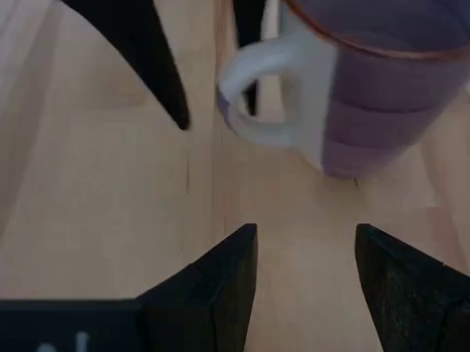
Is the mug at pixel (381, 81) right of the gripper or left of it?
right
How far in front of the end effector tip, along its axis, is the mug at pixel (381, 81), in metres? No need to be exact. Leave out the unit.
0.02
